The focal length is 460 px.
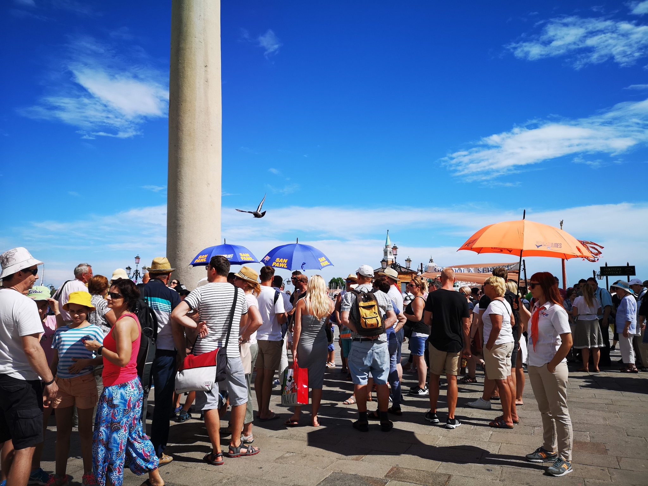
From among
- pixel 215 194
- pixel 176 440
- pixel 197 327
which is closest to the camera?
pixel 197 327

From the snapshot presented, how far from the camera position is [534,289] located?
179 inches

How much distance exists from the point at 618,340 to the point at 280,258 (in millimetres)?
7601

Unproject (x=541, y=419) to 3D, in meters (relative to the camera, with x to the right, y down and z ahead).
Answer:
(2.79, 2.27, 5.97)

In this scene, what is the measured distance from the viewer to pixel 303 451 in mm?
4695

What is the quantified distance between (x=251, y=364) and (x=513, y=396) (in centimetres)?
326

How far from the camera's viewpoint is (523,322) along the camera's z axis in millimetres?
5195

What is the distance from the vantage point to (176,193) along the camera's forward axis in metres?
8.42

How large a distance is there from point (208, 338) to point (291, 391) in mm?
1652

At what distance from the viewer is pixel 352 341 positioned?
5707 millimetres

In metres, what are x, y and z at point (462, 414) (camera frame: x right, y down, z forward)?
(1.86, 2.29, 6.23)

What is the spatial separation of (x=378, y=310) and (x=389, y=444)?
1.44m

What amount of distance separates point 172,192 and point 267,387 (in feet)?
14.1

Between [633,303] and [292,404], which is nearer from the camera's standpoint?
[292,404]

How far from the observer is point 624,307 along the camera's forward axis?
9516 millimetres

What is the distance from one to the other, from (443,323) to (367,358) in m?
1.02

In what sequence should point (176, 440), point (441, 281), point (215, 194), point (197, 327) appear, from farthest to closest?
1. point (215, 194)
2. point (441, 281)
3. point (176, 440)
4. point (197, 327)

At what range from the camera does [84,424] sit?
12.9ft

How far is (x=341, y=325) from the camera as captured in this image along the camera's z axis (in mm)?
6664

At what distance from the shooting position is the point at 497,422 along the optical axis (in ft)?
18.4

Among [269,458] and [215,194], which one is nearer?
[269,458]

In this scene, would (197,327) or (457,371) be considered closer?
(197,327)

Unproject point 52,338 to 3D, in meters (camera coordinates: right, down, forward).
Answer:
(-3.24, 1.14, 5.54)
